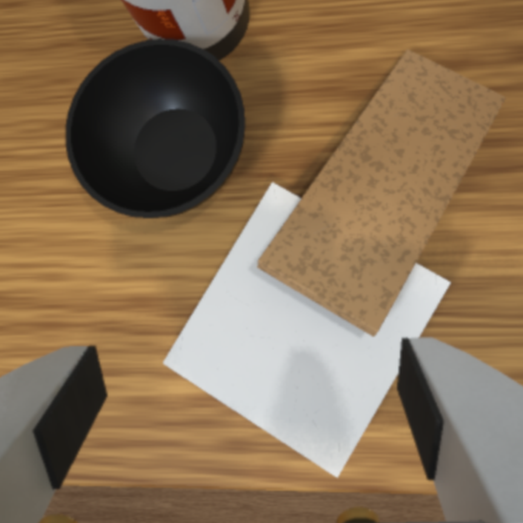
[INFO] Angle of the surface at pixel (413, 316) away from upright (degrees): 90
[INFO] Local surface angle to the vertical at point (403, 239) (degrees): 71
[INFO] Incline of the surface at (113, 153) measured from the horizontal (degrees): 49
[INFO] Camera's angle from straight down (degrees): 12
